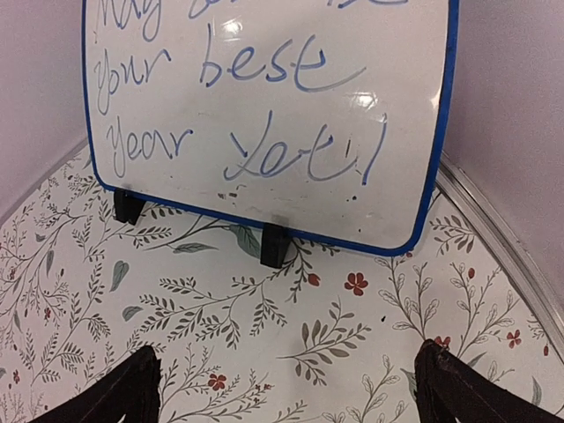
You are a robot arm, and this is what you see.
Tell me the x, y, z offset in m from the gripper's fingertips to the blue strip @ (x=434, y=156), along camera axes x right, y down, z forward.
(0.084, -0.083, 0.060)
